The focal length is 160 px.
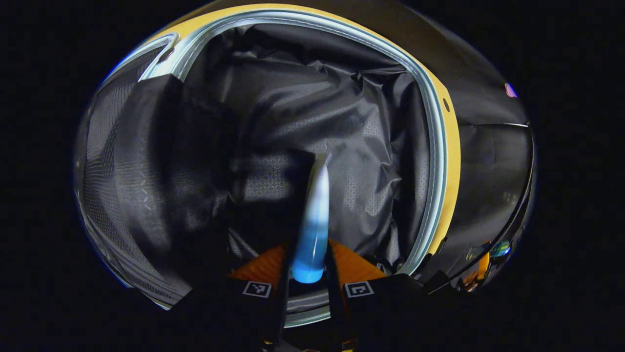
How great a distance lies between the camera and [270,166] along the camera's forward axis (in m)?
0.123

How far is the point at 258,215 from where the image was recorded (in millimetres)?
123

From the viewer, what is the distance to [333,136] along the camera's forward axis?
140 millimetres

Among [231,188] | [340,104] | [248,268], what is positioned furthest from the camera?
[340,104]

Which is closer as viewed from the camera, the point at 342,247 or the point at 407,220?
the point at 342,247

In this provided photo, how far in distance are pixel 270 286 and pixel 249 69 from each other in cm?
18.4

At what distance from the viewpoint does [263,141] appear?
0.387 ft

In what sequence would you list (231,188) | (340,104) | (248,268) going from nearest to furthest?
(248,268), (231,188), (340,104)

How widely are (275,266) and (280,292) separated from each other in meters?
0.030

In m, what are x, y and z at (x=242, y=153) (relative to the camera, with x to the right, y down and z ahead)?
(-0.055, -0.022, 0.113)

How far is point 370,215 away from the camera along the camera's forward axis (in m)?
0.164

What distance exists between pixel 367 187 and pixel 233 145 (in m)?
0.139

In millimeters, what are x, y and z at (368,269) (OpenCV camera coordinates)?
(39, 72, 85)

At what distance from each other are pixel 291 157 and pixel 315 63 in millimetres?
116

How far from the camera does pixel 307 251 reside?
0.352ft

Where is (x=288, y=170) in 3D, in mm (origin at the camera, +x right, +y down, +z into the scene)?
(-20, -7, 129)

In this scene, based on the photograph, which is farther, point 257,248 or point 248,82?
point 257,248

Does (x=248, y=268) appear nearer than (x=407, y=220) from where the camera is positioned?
Yes

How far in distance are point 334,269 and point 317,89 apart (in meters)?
0.173

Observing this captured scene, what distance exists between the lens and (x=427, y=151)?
0.129 meters

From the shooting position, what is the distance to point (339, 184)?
0.147 metres

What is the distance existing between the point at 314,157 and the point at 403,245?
168 millimetres

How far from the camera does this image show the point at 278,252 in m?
0.111
